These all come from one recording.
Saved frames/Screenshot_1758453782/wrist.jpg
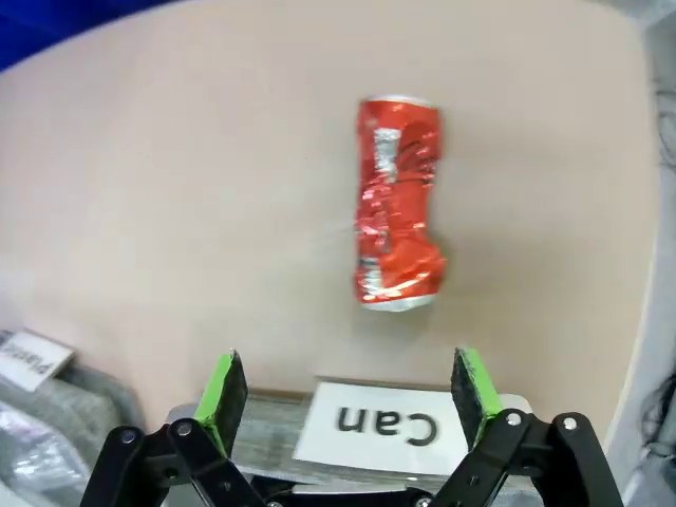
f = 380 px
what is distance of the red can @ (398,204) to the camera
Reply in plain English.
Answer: It's 8.7in away.
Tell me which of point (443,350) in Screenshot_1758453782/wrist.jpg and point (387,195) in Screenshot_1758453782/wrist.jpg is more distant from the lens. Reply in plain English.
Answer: I think point (443,350) in Screenshot_1758453782/wrist.jpg.
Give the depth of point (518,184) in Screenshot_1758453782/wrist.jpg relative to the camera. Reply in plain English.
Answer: Looks like 9.4in.
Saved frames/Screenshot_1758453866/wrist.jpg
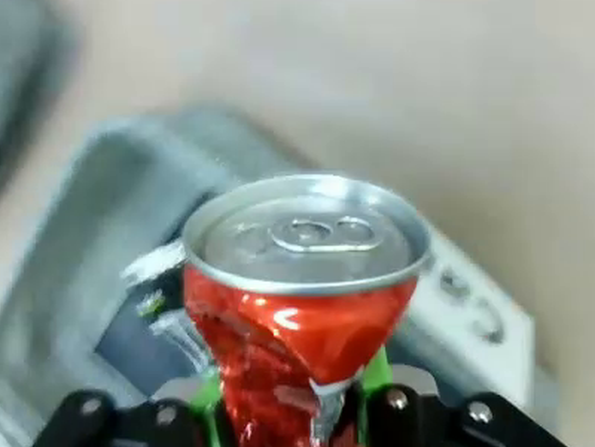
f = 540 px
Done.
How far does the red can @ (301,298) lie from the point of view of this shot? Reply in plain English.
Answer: Looks like 4.1in.
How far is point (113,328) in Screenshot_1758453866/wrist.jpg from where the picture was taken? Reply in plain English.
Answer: Somewhere near 13.1in.
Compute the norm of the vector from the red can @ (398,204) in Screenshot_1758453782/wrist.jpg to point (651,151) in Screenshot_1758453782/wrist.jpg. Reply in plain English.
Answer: About 8.1in apart.
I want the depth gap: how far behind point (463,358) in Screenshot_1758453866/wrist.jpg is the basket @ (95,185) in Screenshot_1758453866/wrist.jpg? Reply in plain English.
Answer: About 2.0in further away.
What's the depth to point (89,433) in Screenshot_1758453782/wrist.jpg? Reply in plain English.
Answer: It's roughly 10.3in from the lens.
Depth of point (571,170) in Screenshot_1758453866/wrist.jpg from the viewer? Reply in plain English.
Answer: 10.1in.
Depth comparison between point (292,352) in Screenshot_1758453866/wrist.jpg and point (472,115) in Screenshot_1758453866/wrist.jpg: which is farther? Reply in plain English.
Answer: Point (472,115) in Screenshot_1758453866/wrist.jpg, I'd say.
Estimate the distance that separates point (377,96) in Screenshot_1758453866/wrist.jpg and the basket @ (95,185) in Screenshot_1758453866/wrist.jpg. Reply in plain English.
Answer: I'd say 6.0in.
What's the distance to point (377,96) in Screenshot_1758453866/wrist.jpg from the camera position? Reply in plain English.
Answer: Estimated at 10.7in.
